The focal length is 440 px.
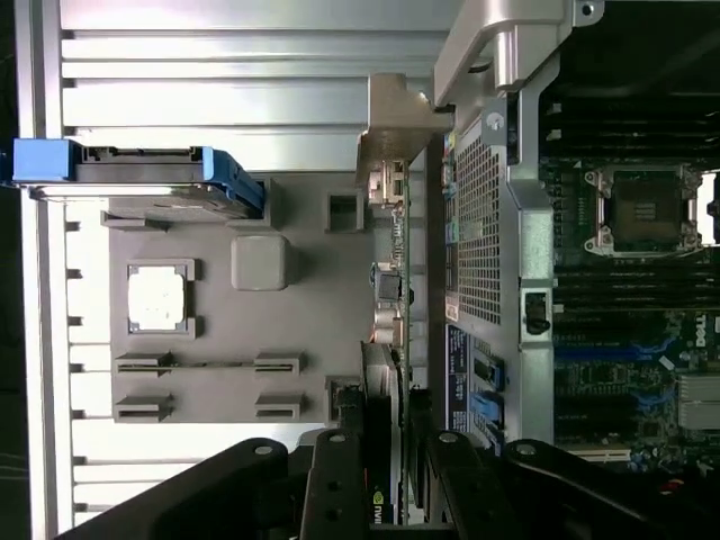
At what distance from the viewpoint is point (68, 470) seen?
37.2 cm

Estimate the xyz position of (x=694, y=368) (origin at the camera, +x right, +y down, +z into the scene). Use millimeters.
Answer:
(279, 77, 364)

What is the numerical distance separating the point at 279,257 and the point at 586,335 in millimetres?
270

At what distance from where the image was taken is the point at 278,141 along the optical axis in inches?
14.52

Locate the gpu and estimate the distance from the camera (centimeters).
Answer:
(388,291), 14.9 centimeters

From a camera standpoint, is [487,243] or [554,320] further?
[554,320]

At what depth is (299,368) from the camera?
1.141 feet

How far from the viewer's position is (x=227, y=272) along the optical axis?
0.36 m

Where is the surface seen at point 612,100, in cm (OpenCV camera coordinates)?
(20.6, -14.2, 35.6)

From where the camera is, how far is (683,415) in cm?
36.0

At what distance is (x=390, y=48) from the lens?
0.37 meters

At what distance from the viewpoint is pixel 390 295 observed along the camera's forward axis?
0.15 metres

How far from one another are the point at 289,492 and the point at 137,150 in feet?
0.62

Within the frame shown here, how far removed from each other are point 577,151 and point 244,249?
282mm

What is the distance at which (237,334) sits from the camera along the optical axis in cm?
36.7

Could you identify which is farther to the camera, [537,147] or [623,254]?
[623,254]

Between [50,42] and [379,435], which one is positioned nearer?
[379,435]

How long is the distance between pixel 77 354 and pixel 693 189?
0.53 metres
